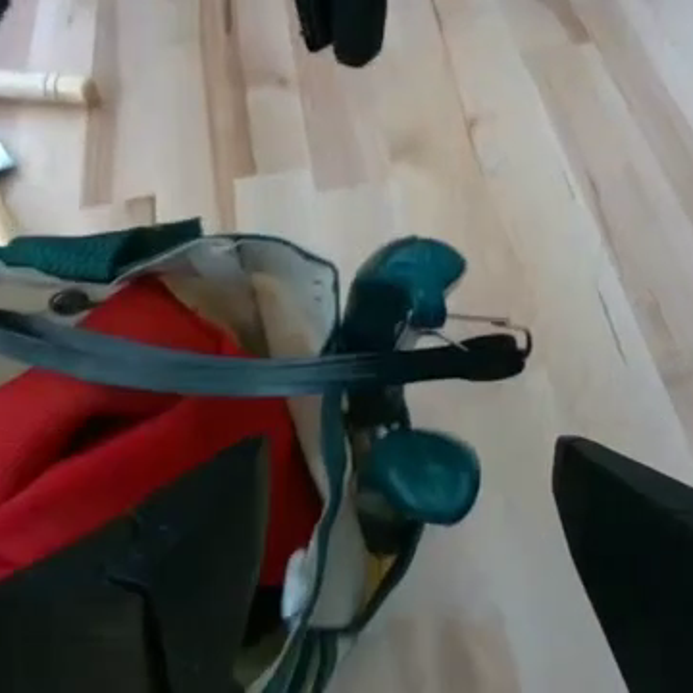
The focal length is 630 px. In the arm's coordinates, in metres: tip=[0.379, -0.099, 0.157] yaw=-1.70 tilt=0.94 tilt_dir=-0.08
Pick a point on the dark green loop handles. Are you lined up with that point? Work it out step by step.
Dark green loop handles: pixel (179, 362)
Spot straight below the gripper: (415, 462)
Error right in the image ≈ -0.043 m
Error up in the image ≈ 0.017 m
Image right, in the arm's axes = (cos(yaw), sin(yaw)) = (cos(-1.70), sin(-1.70)) = (-0.129, -0.992)
Image up, in the arm's axes = (-sin(yaw), cos(yaw)) = (0.992, -0.129)
Move = error right · image right + error up · image up = -0.043 · (-0.129, -0.992) + 0.017 · (0.992, -0.129) = (0.022, 0.040) m
Goal = tip + move = (0.379, -0.099) + (0.022, 0.040) = (0.401, -0.059) m
Distance to move = √(0.022² + 0.040²) = 0.046 m
Lined up (within 0.02 m)? 0.046 ≥ 0.02, so no
